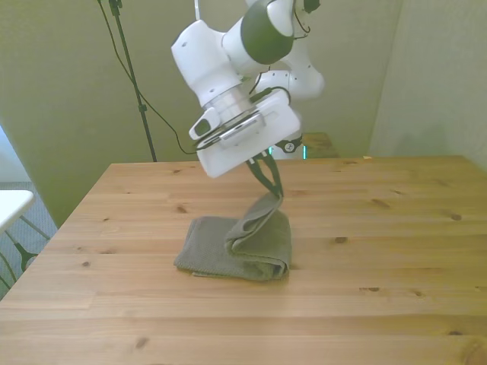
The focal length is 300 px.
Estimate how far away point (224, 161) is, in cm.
56.7
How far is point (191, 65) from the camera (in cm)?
50.5
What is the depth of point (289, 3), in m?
0.550
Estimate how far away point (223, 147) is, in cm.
56.4
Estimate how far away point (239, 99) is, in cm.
52.2
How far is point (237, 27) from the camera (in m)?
0.521
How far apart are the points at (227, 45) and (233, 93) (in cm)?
9.7
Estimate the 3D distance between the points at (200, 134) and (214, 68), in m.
0.115
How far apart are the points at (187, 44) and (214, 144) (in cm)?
17.3
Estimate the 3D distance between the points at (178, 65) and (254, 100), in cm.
14.7
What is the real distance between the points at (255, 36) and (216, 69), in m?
0.082
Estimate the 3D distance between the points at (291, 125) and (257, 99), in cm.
7.7
